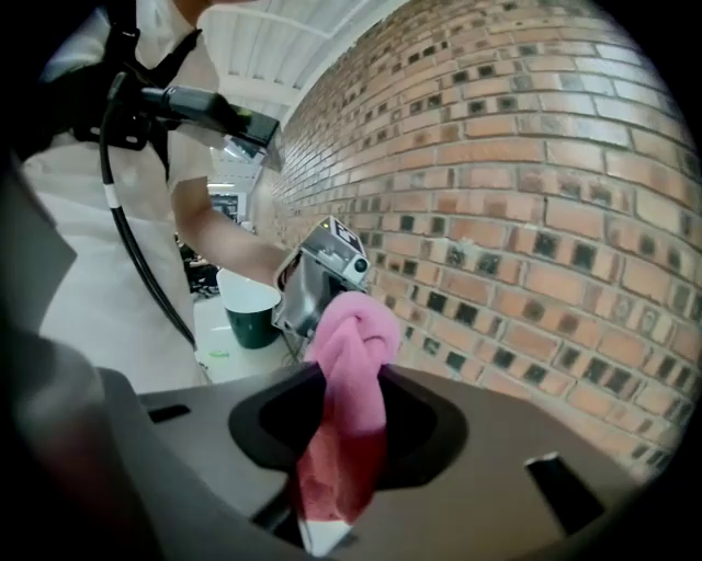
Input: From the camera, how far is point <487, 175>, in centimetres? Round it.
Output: 25 centimetres
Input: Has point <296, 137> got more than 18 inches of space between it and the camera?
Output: Yes
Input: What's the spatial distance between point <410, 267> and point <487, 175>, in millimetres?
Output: 287 millimetres
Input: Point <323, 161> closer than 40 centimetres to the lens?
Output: No
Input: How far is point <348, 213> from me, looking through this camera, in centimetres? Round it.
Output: 64 centimetres
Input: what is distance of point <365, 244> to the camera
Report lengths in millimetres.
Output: 577 millimetres
